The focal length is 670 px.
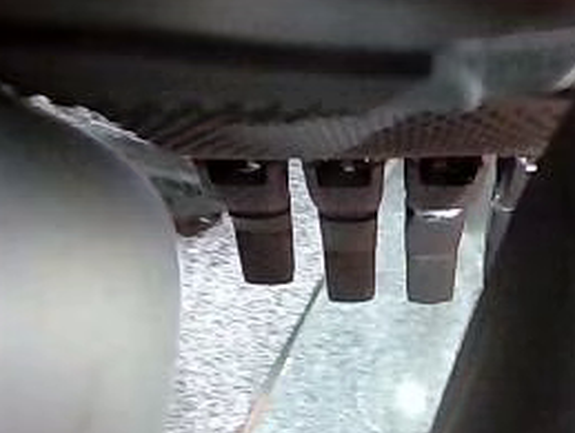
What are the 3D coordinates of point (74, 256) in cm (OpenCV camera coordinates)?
(-2.4, 0.5, 8.2)

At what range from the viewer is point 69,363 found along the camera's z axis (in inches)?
3.07

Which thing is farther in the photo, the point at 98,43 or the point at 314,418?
the point at 314,418

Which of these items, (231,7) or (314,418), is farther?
(314,418)

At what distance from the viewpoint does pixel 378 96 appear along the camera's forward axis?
0.232ft

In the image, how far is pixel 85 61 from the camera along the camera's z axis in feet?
0.225

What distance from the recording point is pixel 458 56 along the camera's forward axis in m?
0.065

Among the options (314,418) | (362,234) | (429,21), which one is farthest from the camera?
(314,418)

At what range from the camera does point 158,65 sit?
69 mm

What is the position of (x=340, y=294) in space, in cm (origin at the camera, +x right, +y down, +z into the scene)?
(1.2, 1.8, 15.3)

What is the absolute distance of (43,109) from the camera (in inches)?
3.51

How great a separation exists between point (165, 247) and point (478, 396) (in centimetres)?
4.9

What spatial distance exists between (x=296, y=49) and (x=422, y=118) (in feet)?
0.058

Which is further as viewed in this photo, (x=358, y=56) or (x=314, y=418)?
(x=314, y=418)

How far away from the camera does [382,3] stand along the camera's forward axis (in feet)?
0.199

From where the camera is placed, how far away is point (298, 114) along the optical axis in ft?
0.249

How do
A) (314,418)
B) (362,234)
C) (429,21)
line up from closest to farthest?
1. (429,21)
2. (362,234)
3. (314,418)

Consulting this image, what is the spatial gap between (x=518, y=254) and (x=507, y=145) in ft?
0.059

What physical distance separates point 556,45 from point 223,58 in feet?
0.099

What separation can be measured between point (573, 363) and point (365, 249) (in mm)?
89

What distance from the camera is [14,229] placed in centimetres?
7.7

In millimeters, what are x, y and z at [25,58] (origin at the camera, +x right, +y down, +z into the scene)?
(-23, -14, 68)

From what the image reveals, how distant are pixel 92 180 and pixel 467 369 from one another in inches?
1.98
